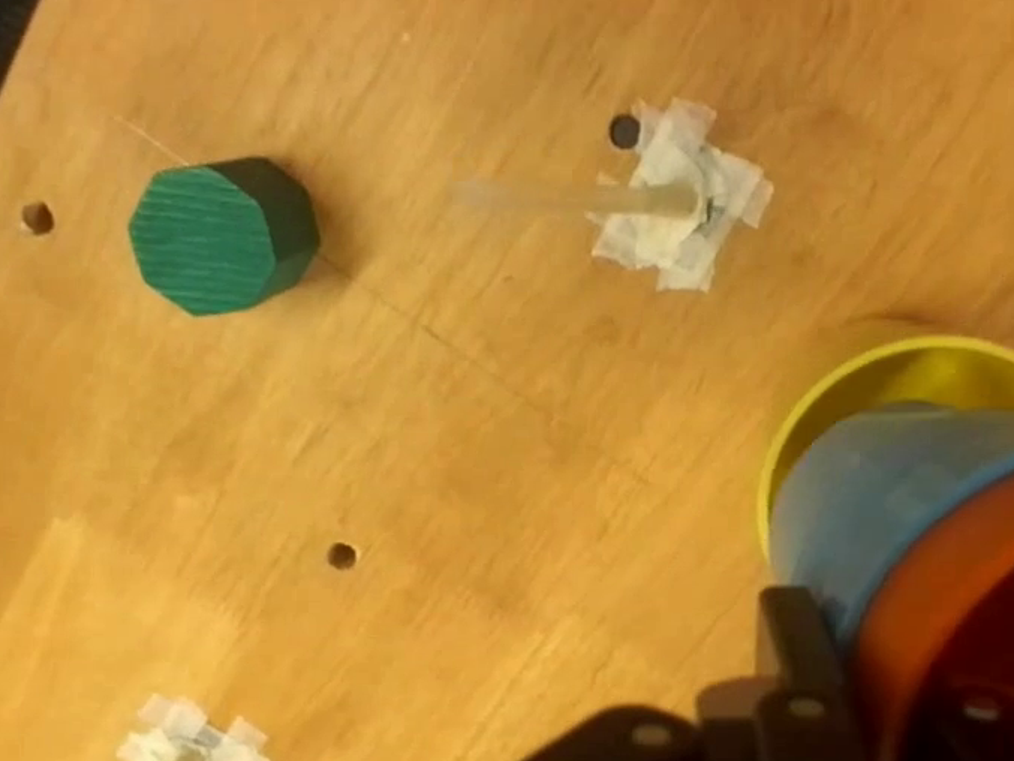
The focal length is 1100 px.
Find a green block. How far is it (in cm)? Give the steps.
Location: (223, 231)
Edge pixels: (134, 249), (316, 223)
Span in pixels = √((316 − 134)² + (249 − 223)²) = 184 px
Physical span ≈ 4.9 cm
Depth = focal length × physical span ÷ span in pixels = 1100 × 4.9 ÷ 184 = 29.3 cm
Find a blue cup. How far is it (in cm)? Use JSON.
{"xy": [909, 456], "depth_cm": 17.8}
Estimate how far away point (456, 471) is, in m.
0.345
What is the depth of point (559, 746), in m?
0.118
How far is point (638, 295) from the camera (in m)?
0.321
